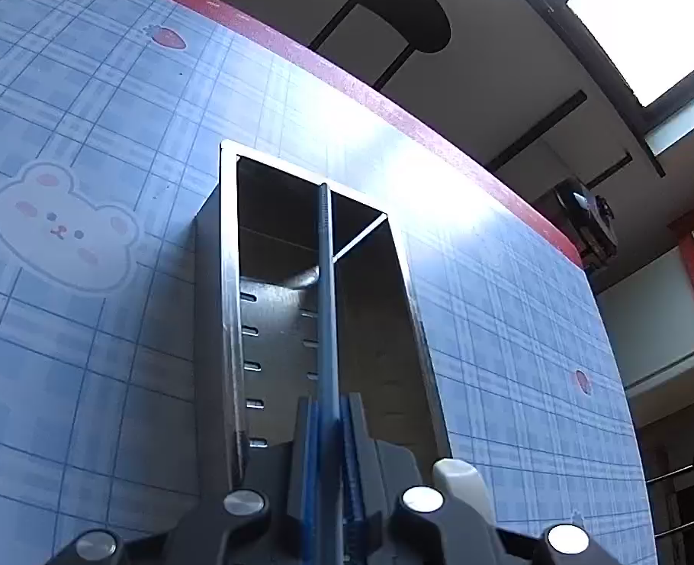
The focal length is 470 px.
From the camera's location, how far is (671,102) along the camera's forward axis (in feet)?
4.300

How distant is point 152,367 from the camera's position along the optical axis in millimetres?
159

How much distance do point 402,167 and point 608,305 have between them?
1.667m

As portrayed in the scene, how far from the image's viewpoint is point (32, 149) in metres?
0.164

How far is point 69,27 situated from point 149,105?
3.16 inches

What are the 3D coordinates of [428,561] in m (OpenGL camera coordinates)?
(0.014, -0.047, -0.069)

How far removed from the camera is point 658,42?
1.141m

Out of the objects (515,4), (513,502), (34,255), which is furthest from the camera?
(515,4)

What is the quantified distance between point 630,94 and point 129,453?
5.685ft

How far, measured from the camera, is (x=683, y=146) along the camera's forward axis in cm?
130.1

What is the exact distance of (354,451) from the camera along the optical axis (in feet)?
0.315

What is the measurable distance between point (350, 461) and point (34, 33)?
10.47 inches

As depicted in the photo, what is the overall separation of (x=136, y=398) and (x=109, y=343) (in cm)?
2.2

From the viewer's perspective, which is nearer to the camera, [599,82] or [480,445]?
[480,445]

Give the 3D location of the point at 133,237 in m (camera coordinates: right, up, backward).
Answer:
(-0.088, 0.019, -0.180)

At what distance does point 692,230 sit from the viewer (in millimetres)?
1454

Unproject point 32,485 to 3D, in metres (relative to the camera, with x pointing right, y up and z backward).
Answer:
(-0.096, -0.062, -0.110)

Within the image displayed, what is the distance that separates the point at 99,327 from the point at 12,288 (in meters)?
0.036

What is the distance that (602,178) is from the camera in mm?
1425

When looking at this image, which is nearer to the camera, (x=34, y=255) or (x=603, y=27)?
(x=34, y=255)

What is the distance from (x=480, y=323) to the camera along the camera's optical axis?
0.325 meters

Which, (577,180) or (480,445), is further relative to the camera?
(577,180)

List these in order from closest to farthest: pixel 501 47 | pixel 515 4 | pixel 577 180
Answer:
1. pixel 515 4
2. pixel 501 47
3. pixel 577 180
